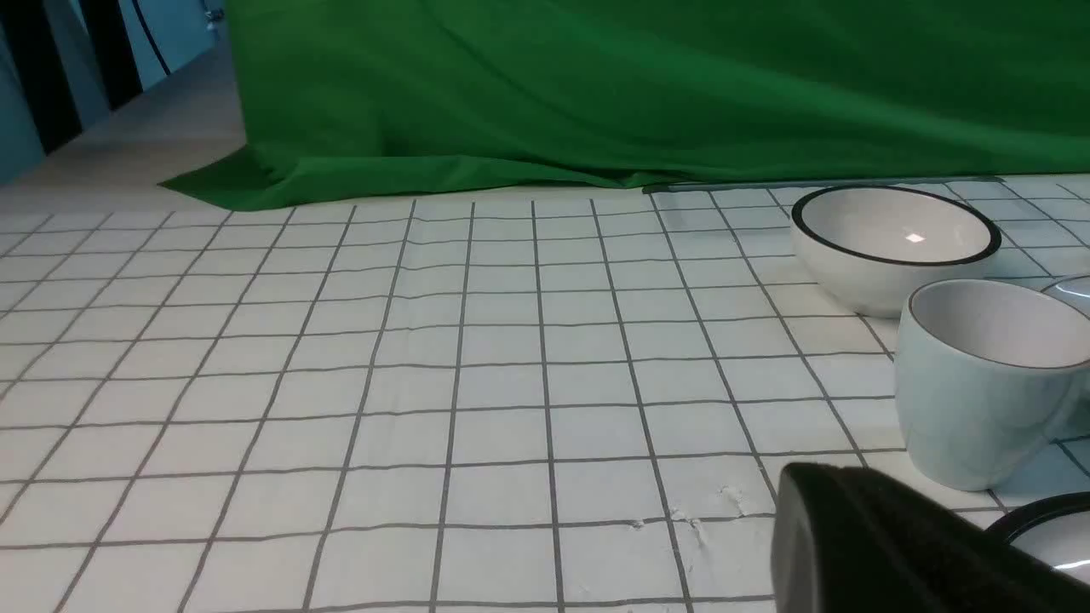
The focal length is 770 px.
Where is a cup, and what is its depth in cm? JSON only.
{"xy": [980, 392], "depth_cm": 29.7}
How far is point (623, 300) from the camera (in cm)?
48.6
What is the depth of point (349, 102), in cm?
62.8
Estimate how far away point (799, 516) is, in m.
0.104
